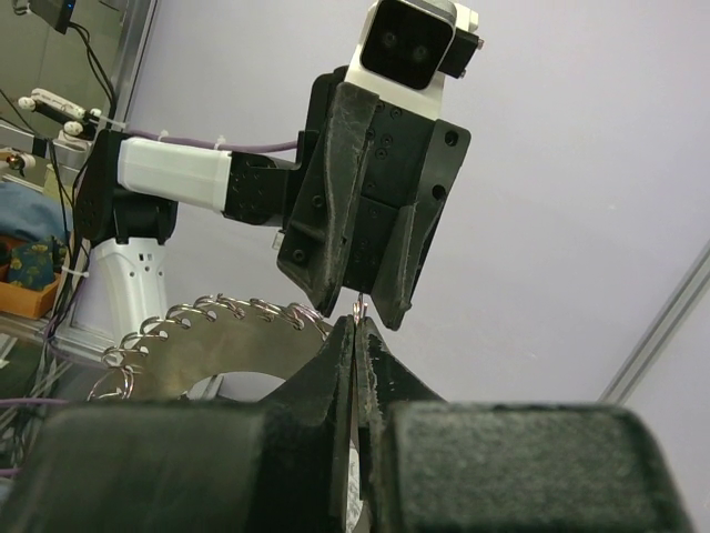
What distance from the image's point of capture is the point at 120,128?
65.0 cm

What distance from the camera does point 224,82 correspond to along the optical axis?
25.96 inches

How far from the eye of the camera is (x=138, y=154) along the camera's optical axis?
436mm

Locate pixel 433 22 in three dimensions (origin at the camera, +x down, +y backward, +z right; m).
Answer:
(-0.125, -0.216, 0.037)

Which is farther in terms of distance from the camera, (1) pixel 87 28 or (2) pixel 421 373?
(2) pixel 421 373

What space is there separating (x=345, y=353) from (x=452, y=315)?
0.72 metres

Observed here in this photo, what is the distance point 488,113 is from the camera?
694 mm

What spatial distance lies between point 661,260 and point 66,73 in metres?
2.26

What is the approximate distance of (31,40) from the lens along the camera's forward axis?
1.82m

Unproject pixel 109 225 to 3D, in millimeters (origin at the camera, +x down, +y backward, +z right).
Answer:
(-50, -471, -273)

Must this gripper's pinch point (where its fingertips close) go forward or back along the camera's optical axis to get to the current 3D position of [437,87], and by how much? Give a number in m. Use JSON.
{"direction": "forward", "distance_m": 0.094}

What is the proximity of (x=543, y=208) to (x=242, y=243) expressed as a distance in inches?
20.54

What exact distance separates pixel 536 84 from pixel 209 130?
52.2 centimetres

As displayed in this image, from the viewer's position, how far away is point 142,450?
3.2 cm

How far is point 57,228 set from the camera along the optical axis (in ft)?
2.84

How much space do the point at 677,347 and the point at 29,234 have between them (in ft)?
4.07

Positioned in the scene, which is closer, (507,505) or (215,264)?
(507,505)

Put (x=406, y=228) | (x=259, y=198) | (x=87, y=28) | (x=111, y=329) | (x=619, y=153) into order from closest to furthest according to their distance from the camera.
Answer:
(x=406, y=228)
(x=259, y=198)
(x=87, y=28)
(x=619, y=153)
(x=111, y=329)

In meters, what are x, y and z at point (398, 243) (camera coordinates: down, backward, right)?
(-0.013, -0.198, 0.018)

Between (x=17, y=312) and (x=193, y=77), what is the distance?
19.43 inches

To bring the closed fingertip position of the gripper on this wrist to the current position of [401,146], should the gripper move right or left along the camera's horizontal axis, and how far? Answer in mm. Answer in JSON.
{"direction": "right", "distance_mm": 23}

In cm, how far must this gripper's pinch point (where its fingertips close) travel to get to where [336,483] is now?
9.2

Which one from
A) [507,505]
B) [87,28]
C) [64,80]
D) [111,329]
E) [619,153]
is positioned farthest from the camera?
[64,80]

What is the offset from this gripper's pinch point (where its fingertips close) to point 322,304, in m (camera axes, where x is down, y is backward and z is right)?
(-0.006, -0.011, -0.013)

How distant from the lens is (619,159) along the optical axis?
721mm

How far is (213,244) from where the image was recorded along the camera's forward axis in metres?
0.75
